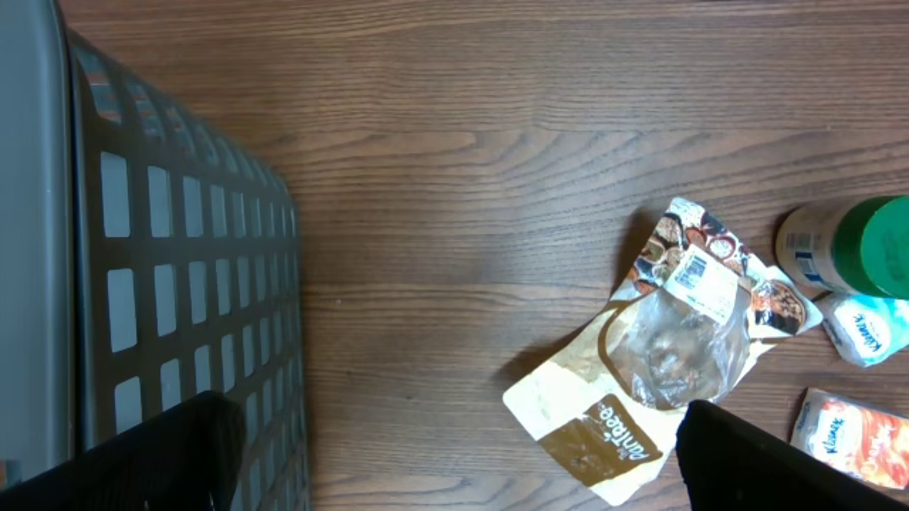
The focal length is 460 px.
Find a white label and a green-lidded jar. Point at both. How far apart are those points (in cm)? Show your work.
White label: pixel (702, 283), depth ~ 32.1 cm
Green-lidded jar: pixel (844, 234), depth ~ 29.3 cm
Offset across the image ~ 8.4 cm
Depth offset = 32.1 - 29.3 = 2.8 cm
Straight-line distance = sqrt(offset across the image**2 + depth offset**2) = sqrt(8.4**2 + 2.8**2) = 8.9 cm
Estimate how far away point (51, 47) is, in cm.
11.2
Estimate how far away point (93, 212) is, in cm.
12.4
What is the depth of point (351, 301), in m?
0.38
